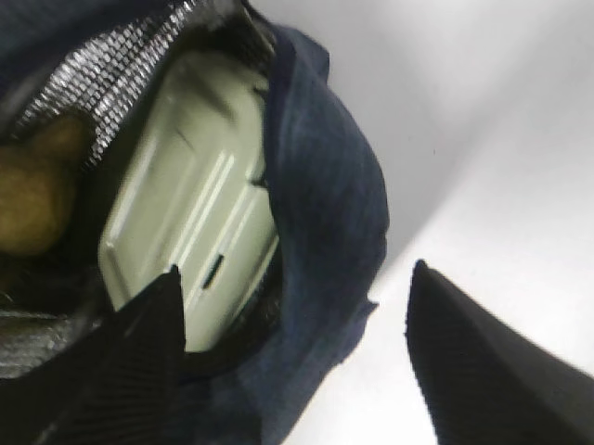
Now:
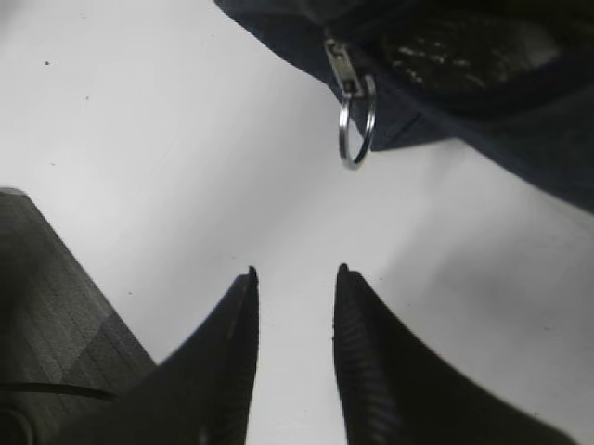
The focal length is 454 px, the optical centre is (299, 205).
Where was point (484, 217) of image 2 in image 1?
out of view
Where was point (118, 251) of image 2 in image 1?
out of view
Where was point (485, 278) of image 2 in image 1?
out of view
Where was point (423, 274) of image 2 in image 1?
out of view
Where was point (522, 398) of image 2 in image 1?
out of view
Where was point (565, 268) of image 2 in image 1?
out of view
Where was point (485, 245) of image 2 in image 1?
out of view
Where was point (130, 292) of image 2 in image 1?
out of view
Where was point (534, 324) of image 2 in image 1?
out of view
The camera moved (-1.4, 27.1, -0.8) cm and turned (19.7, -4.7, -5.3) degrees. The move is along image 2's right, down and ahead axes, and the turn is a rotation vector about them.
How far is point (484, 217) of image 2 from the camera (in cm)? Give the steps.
In image 1: out of view, so can't triangulate
Estimated depth ≈ 21.0 cm
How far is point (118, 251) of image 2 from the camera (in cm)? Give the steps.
In image 1: out of view, so can't triangulate
Estimated depth ≈ 26.5 cm
